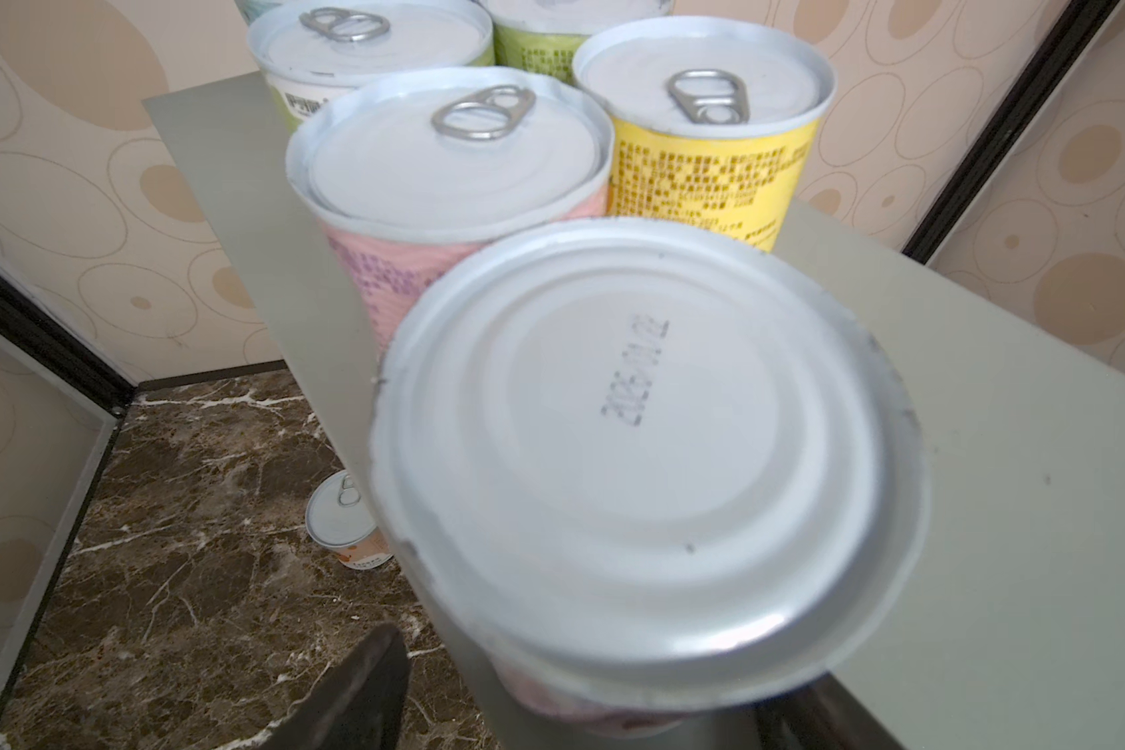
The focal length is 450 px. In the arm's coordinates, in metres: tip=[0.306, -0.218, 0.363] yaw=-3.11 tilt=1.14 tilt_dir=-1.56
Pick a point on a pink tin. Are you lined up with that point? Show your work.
Pink tin: at (449, 158)
Spot straight below the gripper: (572, 663)
Gap right in the image: about -0.029 m
Gap up in the image: about 0.086 m
Image right, in the arm's axes = (cos(yaw), sin(yaw)) = (cos(-3.11), sin(-3.11)) = (-1.000, -0.032)
Image up, in the arm's axes = (-sin(yaw), cos(yaw)) = (0.032, -1.000)
Move = gap right * image right + gap up * image up = -0.029 * (-1.000, -0.032) + 0.086 * (0.032, -1.000) = (0.032, -0.085) m
New position = tip + move = (0.306, -0.218) + (0.032, -0.085) = (0.338, -0.303) m
Length of the move = sqrt(0.032^2 + (-0.085)^2) = 0.091 m
Lined up (within 0.02 m)? 0.091 >= 0.02, so no
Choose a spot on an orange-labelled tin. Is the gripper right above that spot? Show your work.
Orange-labelled tin: at (342, 520)
Spot straight below the gripper: (572, 663)
Gap right in the image: about -0.205 m
Gap up in the image: about 0.162 m
Image right, in the arm's axes = (cos(yaw), sin(yaw)) = (cos(-3.11), sin(-3.11)) = (-1.000, -0.032)
Image up, in the arm's axes = (-sin(yaw), cos(yaw)) = (0.032, -1.000)
Move = gap right * image right + gap up * image up = -0.205 * (-1.000, -0.032) + 0.162 * (0.032, -1.000) = (0.210, -0.155) m
New position = tip + move = (0.306, -0.218) + (0.210, -0.155) = (0.516, -0.373) m
Length of the move = sqrt(0.210^2 + (-0.155)^2) = 0.261 m
Lined up (within 0.02 m)? 0.261 >= 0.02, so no
